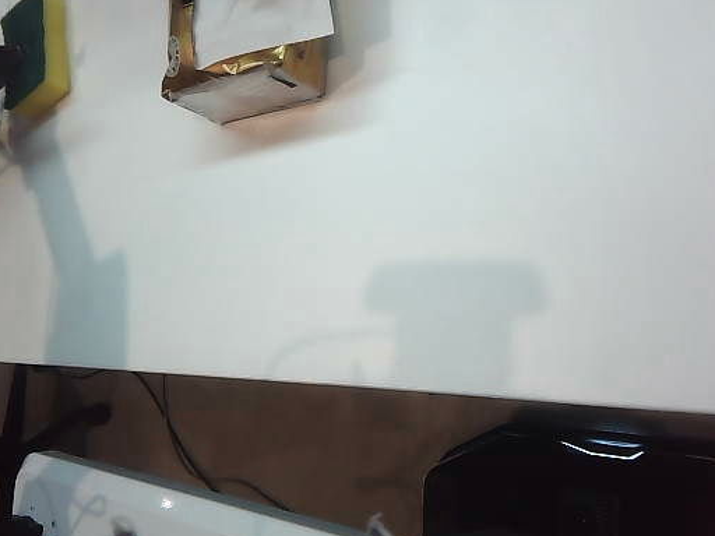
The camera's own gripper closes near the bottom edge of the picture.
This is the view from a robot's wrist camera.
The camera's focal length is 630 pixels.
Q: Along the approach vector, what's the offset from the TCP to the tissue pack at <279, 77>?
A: 31.5 centimetres
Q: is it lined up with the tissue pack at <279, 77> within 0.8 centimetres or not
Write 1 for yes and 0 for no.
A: 0
